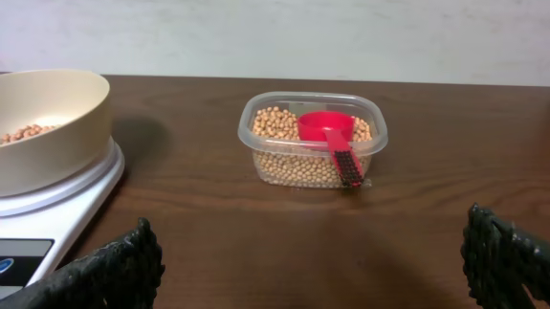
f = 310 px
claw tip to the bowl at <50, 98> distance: 40.1 cm
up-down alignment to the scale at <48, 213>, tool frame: down by 11.0 cm
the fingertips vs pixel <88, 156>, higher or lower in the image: lower
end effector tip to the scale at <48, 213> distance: 29.8 cm
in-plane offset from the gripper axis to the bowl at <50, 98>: left by 29.5 cm, down by 3.8 cm
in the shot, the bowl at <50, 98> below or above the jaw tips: above
